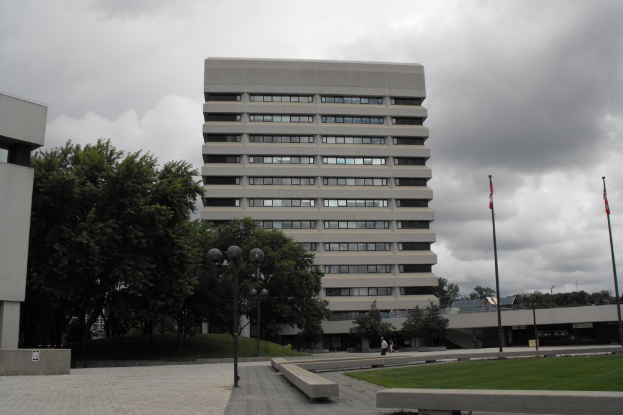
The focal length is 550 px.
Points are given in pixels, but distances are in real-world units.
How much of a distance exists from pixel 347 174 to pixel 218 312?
38297 mm

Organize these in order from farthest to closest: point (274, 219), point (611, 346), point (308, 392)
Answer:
point (274, 219) → point (611, 346) → point (308, 392)

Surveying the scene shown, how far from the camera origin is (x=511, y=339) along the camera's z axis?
62.2 metres

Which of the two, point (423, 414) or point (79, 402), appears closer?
point (423, 414)

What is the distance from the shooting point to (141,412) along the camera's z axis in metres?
11.6

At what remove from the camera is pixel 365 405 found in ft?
42.0

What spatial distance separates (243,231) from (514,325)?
102ft

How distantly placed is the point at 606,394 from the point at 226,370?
21963mm

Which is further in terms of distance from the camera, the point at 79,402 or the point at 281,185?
the point at 281,185

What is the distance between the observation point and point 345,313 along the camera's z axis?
75875mm

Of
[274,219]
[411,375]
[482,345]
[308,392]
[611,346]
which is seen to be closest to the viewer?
[308,392]

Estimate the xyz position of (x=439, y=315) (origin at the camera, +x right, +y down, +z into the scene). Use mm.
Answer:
(14344, 12061, 62125)

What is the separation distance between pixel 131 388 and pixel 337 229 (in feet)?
203

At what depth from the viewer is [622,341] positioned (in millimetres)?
38219

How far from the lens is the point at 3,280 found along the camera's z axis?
84.0ft

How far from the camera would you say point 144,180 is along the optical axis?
115 ft

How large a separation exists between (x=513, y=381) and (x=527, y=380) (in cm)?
41

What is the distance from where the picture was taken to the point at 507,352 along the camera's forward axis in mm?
34531

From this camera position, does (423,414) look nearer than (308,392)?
Yes

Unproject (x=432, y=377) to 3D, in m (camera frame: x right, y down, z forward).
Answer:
(4.19, 5.89, 19.23)

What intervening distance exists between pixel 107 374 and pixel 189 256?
13.3 meters

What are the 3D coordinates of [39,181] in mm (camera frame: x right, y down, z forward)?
(-15952, -1497, 32500)

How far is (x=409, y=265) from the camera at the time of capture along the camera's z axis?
258ft
